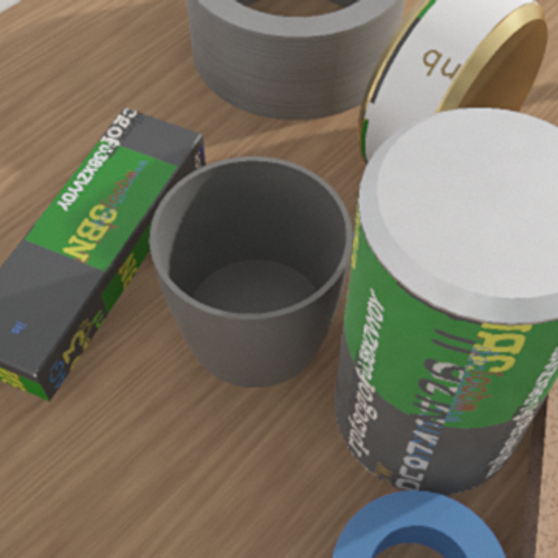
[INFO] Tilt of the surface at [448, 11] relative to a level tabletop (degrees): 12 deg
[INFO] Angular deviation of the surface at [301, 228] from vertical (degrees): 6 deg
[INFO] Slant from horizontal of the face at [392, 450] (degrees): 90 deg
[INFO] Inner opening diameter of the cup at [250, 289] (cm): 6.2 cm
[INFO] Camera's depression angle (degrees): 56 deg
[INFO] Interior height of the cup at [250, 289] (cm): 5.2 cm
